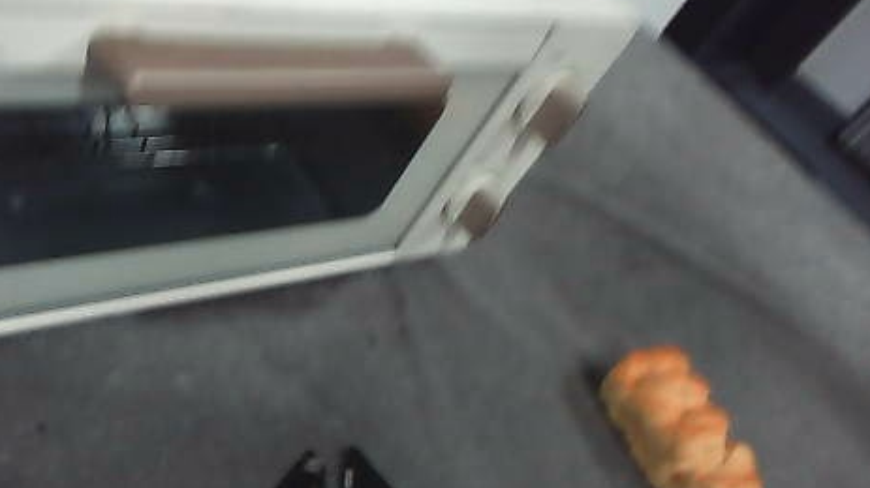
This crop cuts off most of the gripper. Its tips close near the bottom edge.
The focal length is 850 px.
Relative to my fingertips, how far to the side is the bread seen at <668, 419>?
7.4 inches to the right
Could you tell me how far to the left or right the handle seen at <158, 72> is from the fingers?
2.1 inches to the left
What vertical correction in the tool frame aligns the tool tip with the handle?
1.5 inches up
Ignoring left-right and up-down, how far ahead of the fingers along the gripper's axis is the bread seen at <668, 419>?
12.7 inches
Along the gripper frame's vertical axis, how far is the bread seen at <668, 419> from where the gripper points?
7.0 inches down
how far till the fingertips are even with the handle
6.0 inches
